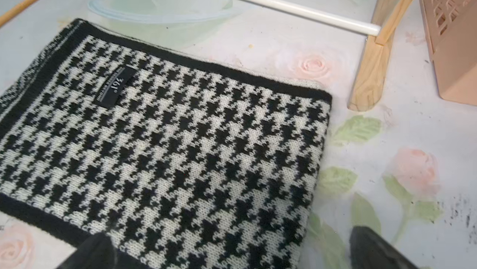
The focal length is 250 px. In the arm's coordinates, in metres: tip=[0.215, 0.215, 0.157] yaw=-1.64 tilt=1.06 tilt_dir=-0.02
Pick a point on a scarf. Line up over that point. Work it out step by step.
Scarf: pixel (159, 143)
Going straight down, the gripper lands at: (238, 261)
Gap right in the image ≈ -0.081 m
Gap up in the image ≈ 0.098 m
Image right, in the arm's axes = (cos(yaw), sin(yaw)) = (cos(-1.64), sin(-1.64)) = (-0.069, -0.998)
Image up, in the arm's axes = (-sin(yaw), cos(yaw)) = (0.998, -0.069)
Move = gap right × image right + gap up × image up = -0.081 × (-0.069, -0.998) + 0.098 × (0.998, -0.069) = (0.103, 0.074) m
Target = tip + move = (0.215, 0.215) + (0.103, 0.074) = (0.318, 0.289) m
Distance to move = √(0.103² + 0.074²) = 0.127 m
Lined up already (within 0.02 m)? 0.127 ≥ 0.02, so no
